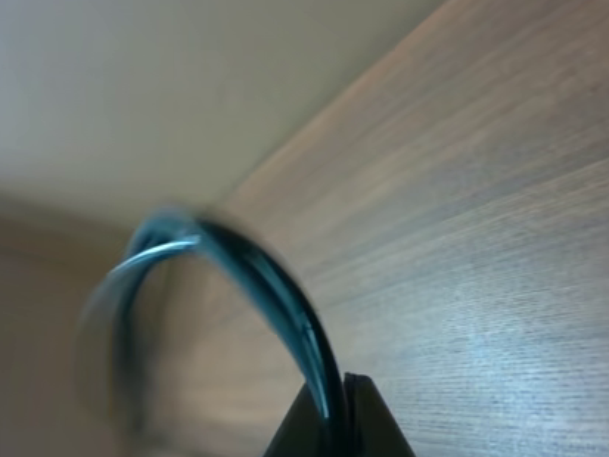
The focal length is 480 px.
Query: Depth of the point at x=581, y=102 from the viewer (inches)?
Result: roughly 11.0 in
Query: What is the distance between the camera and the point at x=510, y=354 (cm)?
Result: roughly 27.7 cm
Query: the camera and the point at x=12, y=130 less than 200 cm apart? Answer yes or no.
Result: yes
